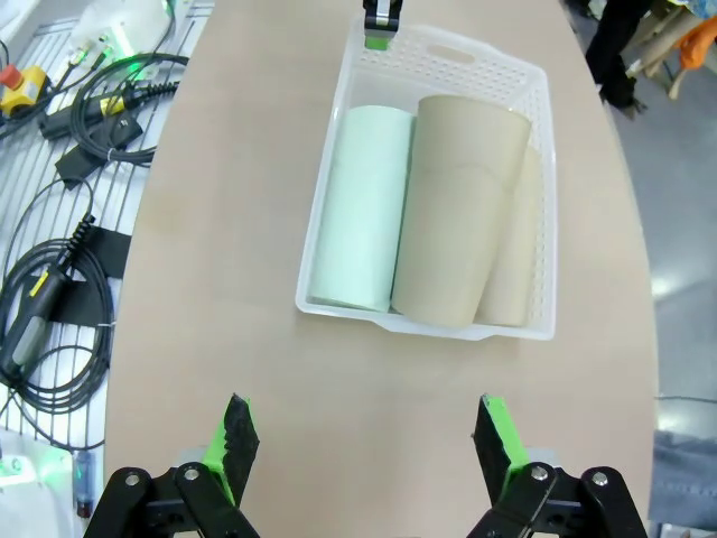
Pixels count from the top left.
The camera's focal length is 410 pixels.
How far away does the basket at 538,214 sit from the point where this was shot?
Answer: About 0.344 metres.
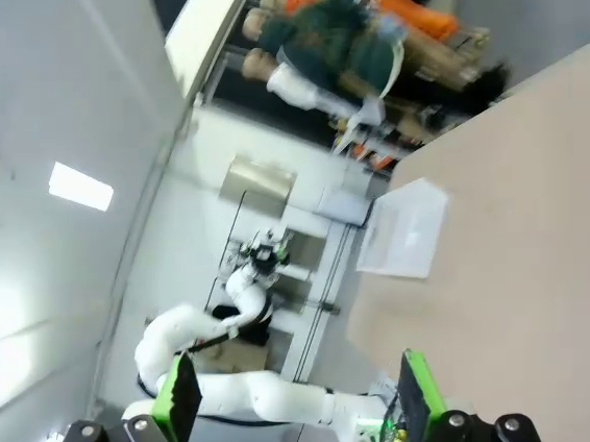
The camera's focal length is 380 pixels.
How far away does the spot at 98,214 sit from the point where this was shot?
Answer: About 2.972 metres.
